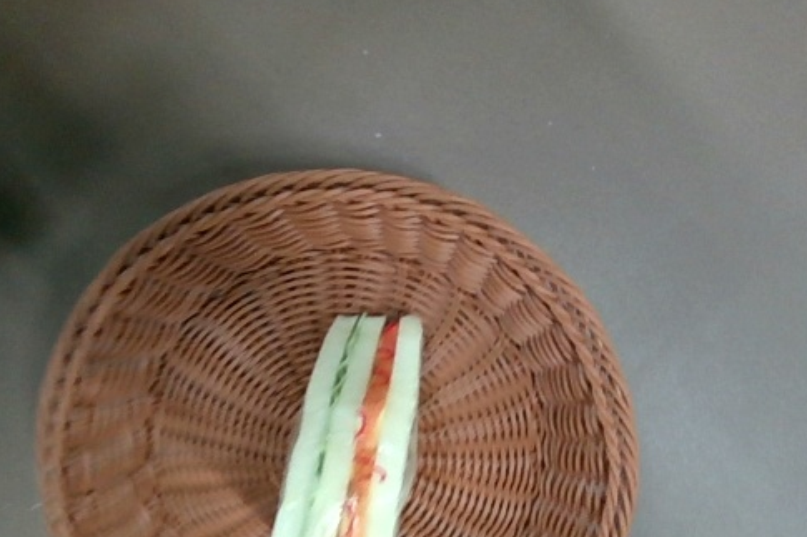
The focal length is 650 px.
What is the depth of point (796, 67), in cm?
34.4
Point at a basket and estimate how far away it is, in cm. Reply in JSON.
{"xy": [183, 354], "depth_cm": 34.8}
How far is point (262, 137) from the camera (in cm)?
34.7
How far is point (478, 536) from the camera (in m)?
0.365
